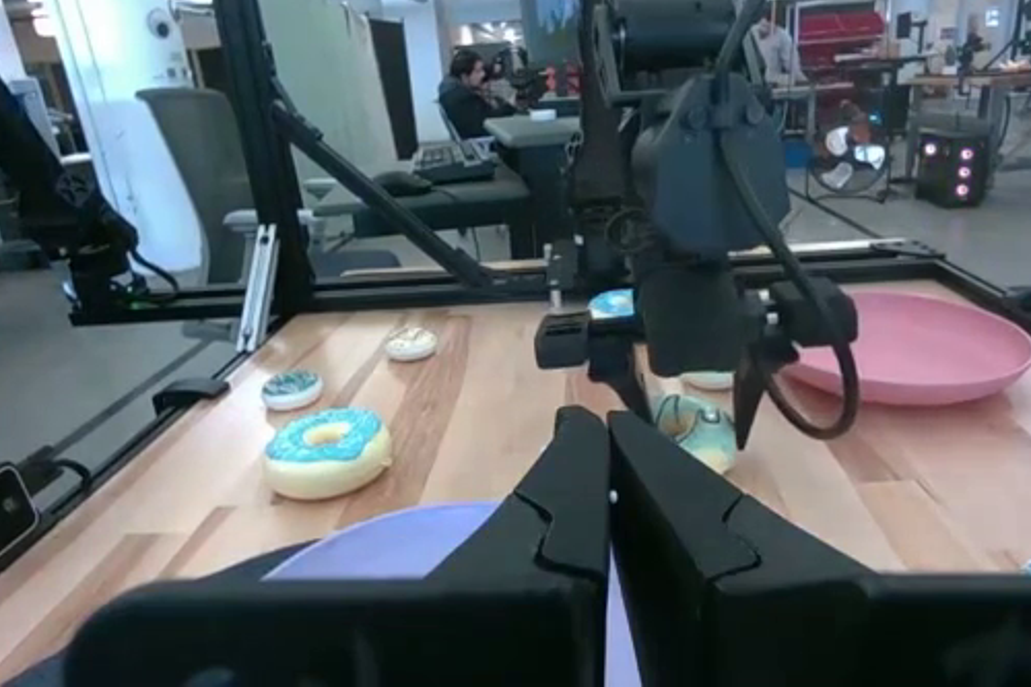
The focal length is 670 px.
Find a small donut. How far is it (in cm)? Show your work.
Position in the image: (328, 450)
Edge pixels: (264, 453), (390, 453)
Size in the image = 390 - 264 = 126 px
Physical size: about 7.8 cm
Depth = focal length * physical size / size in the image = 670 * 7.8 / 126 = 41.5 cm
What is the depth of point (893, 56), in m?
3.929
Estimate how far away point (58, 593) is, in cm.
35.2
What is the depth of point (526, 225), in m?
1.144
